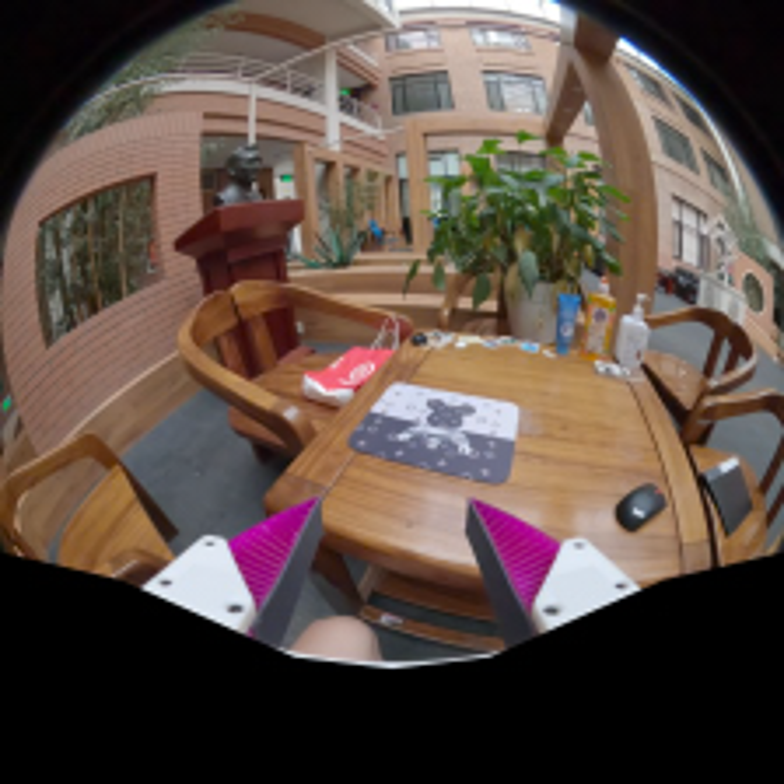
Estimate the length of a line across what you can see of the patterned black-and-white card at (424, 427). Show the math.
True size ~ 25.4 cm
Edges: (366, 416), (513, 446)
Size in the image = sqrt((513 - 366)**2 + (446 - 416)**2) = 150 px
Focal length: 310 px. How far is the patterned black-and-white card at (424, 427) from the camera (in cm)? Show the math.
Distance from the camera = focal length * true size / size in the image = 310 * 25.4 / 150 = 52.5 cm
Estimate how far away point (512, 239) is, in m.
1.017
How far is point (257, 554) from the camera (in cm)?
9.6
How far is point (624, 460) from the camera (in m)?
0.383
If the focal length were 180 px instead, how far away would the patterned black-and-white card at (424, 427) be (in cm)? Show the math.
Distance from the camera = focal length * true size / size in the image = 180 * 25.4 / 150 = 30.5 cm
